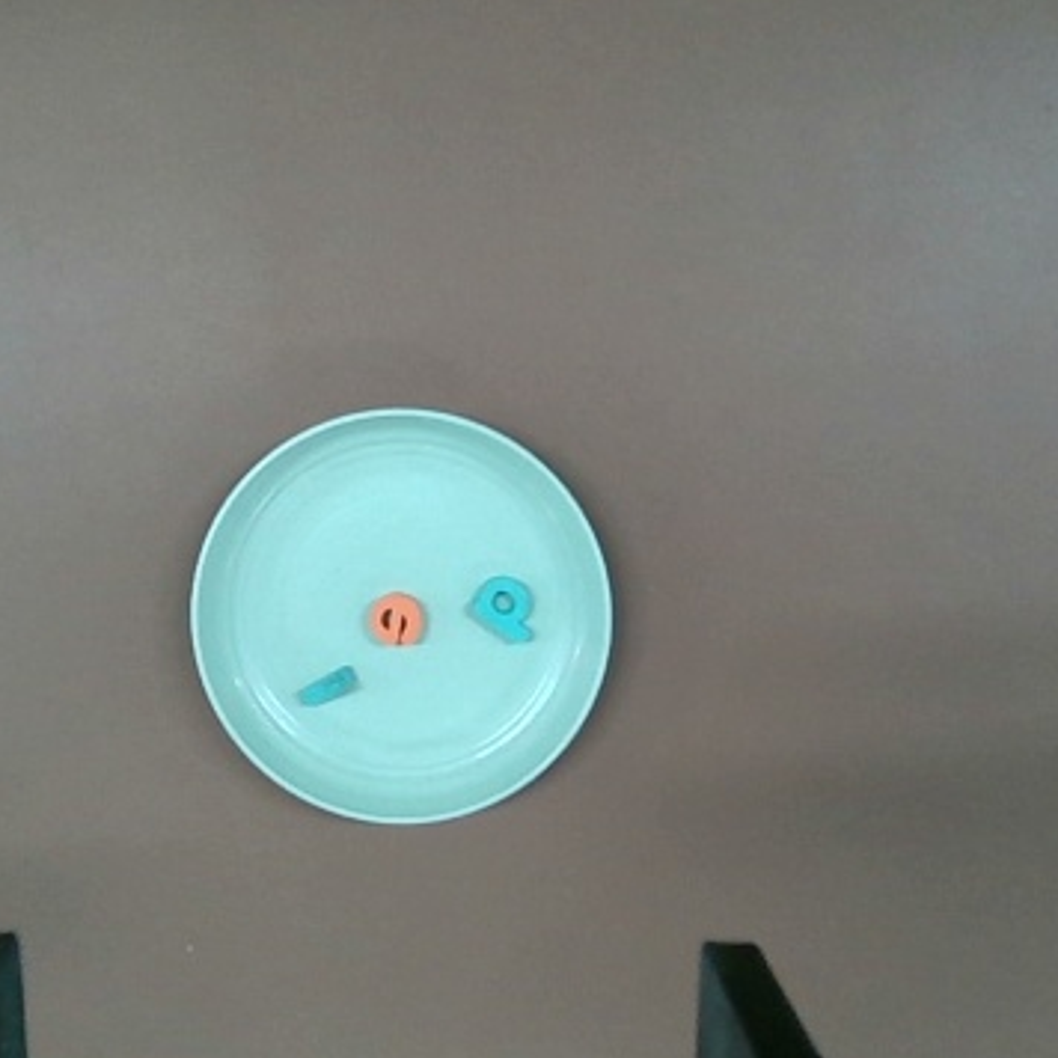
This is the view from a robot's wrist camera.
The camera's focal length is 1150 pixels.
depth of the blue plate at (384, 500)
Reply in plain English.

Maybe 557 millimetres.

Looking at the picture, what's the actual width of the blue plate at (384, 500)? Reply in plain English.

Close to 199 millimetres.

